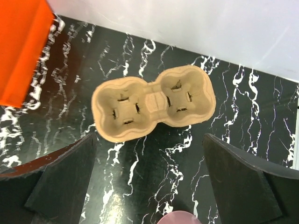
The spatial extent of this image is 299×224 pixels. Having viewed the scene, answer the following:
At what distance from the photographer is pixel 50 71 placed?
0.38 metres

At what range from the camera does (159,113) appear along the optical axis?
0.32 meters

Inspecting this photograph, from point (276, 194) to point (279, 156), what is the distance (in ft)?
1.42

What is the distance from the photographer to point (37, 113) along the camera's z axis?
361 millimetres

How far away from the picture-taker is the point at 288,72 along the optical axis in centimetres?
42.1

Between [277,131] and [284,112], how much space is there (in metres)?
0.05

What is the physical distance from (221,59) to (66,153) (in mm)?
418

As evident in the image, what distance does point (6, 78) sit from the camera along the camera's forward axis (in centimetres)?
30.1

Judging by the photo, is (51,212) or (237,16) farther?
(237,16)

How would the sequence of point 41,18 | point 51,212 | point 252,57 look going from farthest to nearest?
point 252,57 → point 41,18 → point 51,212

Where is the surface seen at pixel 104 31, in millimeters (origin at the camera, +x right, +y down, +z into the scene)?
(-104, -183, 405)

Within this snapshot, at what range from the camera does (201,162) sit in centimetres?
38.5

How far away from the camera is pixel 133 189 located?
1.182 ft

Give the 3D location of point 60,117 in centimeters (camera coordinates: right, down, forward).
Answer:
(-18.2, 0.8, 36.5)

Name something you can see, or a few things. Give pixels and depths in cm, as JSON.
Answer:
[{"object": "bag", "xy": [21, 47], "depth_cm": 31.8}, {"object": "brown pulp two-cup tray", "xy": [151, 103], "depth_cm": 31.6}]

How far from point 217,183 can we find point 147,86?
23.0 cm

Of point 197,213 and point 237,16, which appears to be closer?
point 237,16

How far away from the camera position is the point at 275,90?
43.4cm
